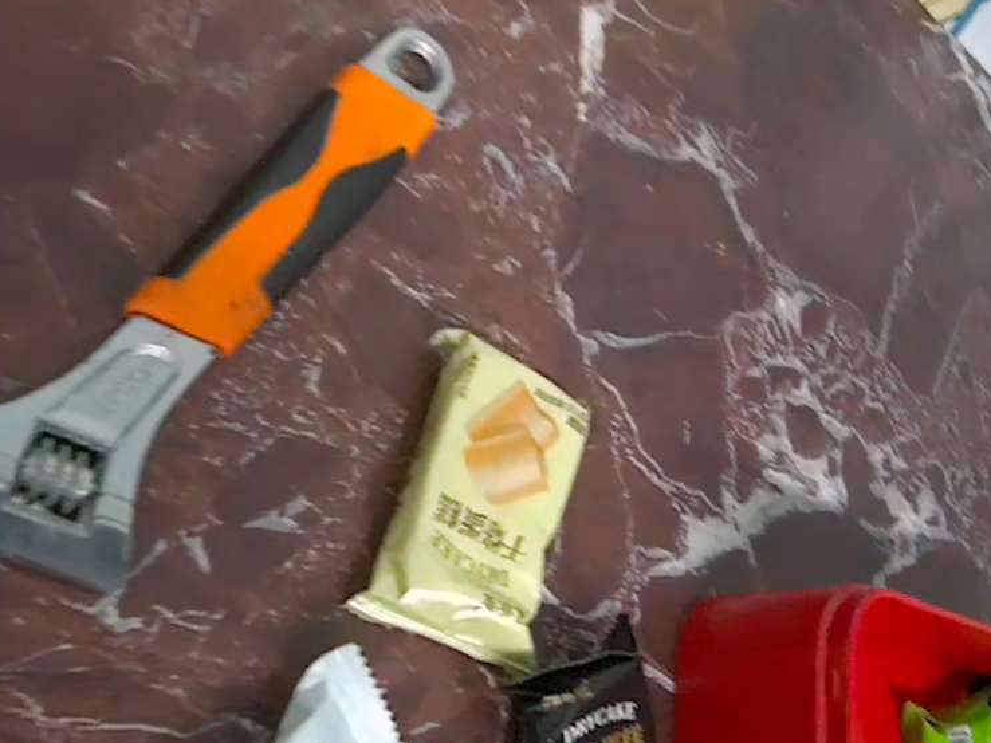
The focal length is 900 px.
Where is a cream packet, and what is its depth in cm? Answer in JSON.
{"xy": [464, 554], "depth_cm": 23.0}
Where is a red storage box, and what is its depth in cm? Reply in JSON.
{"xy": [803, 672], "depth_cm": 24.3}
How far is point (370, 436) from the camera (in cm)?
23.9
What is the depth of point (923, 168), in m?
0.432
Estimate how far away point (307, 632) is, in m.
0.219
